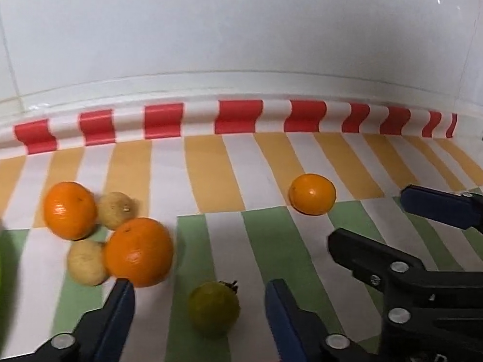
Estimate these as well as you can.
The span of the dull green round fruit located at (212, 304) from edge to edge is 0.027 m.
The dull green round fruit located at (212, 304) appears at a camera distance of 0.146 m.
